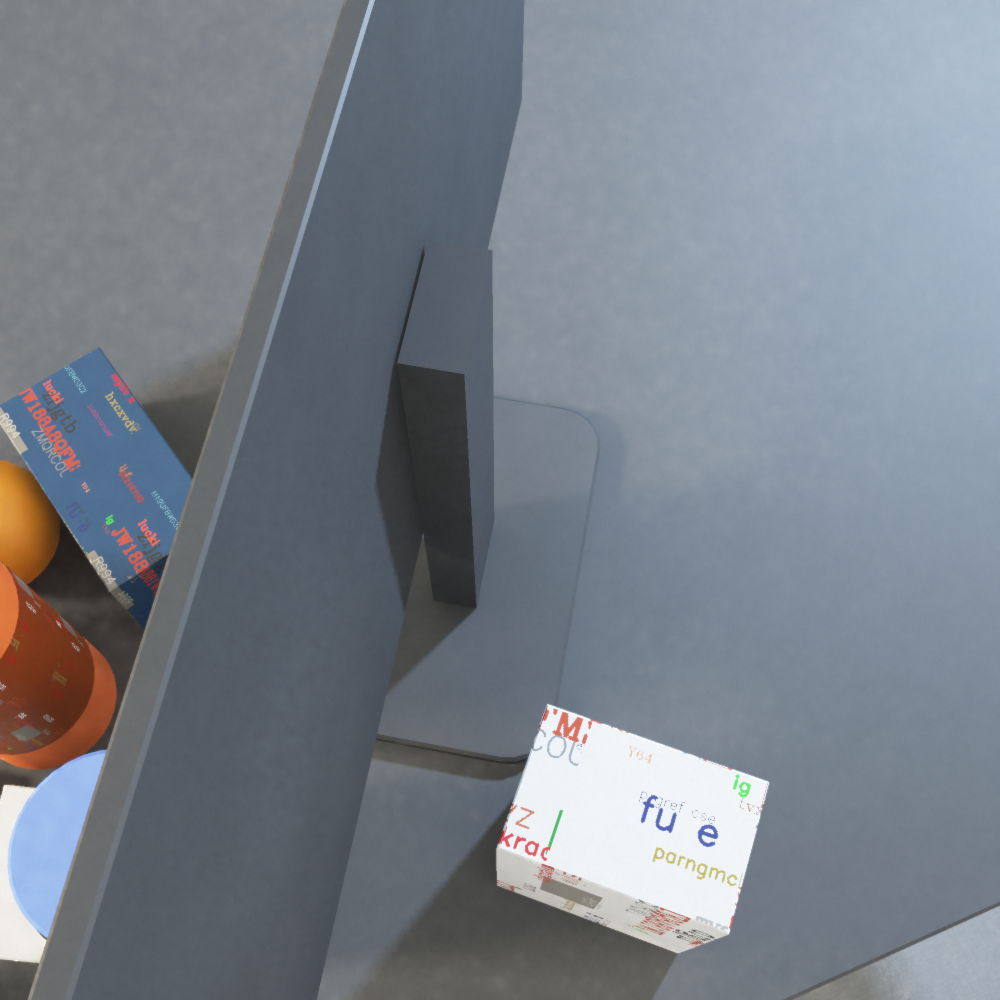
closer to camera (the box @ (629, 832) vs point (759, 467)) = The box @ (629, 832).
further back: point (18, 627) or the monitor @ (335, 539) = Point (18, 627).
real distance the box @ (629, 832) to point (38, 433) = 0.39 m.
nearest to cam (point (355, 250)|point (526, 501)) = Point (355, 250).
distance between point (18, 627) and point (506, 635) = 0.26 m.
point (38, 433) camera range = 0.66 m.
point (506, 635) depth value = 0.68 m.
camera depth of point (544, 534) = 0.70 m.
